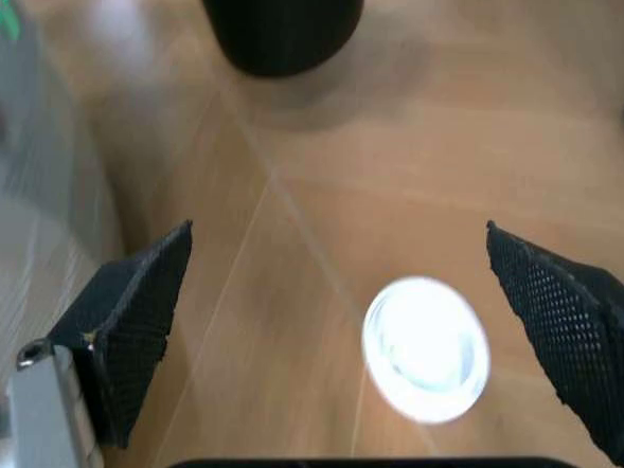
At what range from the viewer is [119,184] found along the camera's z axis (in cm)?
44.8

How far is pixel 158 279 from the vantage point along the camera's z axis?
9.0cm

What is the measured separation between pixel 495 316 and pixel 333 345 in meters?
0.15

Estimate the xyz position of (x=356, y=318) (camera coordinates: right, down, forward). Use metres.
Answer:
(0.040, 0.058, 0.315)

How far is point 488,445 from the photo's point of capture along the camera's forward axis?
0.830 feet

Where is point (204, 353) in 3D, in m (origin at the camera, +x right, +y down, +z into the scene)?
(-0.096, 0.080, 0.304)

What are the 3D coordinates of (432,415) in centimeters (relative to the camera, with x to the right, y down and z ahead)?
(9.2, 10.4, 26.2)

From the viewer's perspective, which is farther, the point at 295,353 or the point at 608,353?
the point at 295,353

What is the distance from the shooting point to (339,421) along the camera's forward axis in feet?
0.87

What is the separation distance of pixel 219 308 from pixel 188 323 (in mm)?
31

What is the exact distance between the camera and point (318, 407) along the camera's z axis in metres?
0.27

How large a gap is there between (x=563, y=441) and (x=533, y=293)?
225 mm

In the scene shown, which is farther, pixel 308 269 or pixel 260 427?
pixel 308 269

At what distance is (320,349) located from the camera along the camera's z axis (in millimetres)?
300

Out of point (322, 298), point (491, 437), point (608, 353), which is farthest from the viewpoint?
point (322, 298)

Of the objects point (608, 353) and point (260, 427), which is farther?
point (260, 427)

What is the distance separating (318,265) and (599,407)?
279 mm

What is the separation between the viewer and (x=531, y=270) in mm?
94

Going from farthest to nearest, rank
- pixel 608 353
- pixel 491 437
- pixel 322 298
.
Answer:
pixel 322 298, pixel 491 437, pixel 608 353

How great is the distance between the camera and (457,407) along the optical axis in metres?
0.27

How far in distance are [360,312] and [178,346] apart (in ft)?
0.56

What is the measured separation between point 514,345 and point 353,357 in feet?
0.45

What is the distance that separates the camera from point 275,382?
28.6cm
